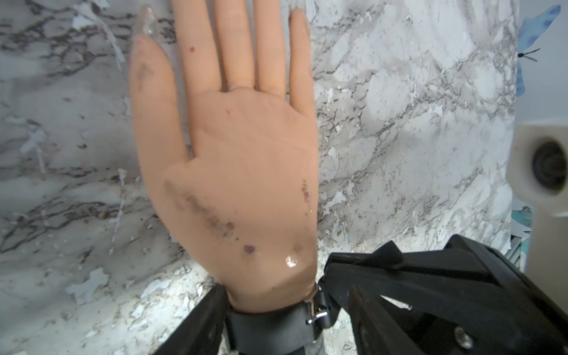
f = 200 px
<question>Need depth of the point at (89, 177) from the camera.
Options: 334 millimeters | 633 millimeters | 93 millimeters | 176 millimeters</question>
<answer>93 millimeters</answer>
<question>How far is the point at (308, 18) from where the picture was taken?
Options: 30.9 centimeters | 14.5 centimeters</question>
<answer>14.5 centimeters</answer>
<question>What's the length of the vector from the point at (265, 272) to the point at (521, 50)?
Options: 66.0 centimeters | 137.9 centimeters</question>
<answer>66.0 centimeters</answer>
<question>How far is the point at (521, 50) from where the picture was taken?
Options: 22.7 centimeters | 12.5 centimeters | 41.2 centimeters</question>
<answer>41.2 centimeters</answer>
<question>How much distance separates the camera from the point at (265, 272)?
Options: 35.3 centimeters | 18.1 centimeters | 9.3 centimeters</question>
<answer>9.3 centimeters</answer>
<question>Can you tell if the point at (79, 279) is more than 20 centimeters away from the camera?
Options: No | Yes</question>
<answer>No</answer>
